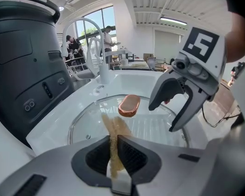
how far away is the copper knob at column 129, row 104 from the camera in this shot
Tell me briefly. Depth: 0.136 m.
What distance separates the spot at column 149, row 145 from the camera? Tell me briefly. Depth: 0.065 m.
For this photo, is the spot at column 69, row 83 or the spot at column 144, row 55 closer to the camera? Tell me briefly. the spot at column 69, row 83
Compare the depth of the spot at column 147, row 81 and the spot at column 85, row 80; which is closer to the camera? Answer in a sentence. The spot at column 147, row 81 is nearer.
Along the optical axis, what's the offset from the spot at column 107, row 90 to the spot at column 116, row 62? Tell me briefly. Estimated 1.651 m.
